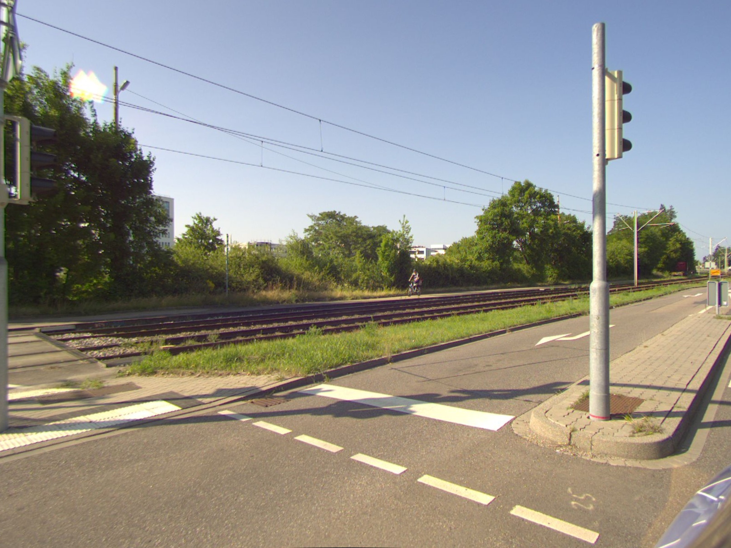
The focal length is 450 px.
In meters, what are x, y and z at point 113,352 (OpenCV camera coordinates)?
(-5.54, 1.65, 9.75)

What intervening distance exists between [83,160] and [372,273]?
21996 mm

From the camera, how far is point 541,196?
5173cm

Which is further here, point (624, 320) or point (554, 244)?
point (554, 244)

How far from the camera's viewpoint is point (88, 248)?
1974cm

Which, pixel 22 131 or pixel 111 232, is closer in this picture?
pixel 22 131

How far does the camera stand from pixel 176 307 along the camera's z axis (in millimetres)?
21498

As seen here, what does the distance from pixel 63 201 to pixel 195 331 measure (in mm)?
10129

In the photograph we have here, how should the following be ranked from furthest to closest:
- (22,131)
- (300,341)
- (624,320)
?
1. (624,320)
2. (300,341)
3. (22,131)

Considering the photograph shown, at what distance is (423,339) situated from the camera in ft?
32.6

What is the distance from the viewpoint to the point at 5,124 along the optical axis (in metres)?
4.52

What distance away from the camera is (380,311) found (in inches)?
785

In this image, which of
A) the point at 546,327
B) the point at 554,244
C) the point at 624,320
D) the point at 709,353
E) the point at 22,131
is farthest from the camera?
the point at 554,244

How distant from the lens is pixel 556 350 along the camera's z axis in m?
8.69

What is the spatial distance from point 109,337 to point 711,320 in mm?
16024

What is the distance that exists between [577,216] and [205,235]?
156 ft

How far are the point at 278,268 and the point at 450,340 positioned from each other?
1983cm

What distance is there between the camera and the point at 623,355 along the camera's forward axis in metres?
7.96

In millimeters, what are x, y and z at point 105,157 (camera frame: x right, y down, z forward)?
(-11000, -4738, 18732)

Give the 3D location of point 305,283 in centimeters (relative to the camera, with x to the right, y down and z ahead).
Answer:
(-383, 57, 2901)

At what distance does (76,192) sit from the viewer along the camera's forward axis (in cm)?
1827

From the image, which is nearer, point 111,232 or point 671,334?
point 671,334

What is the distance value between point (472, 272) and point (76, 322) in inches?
1338
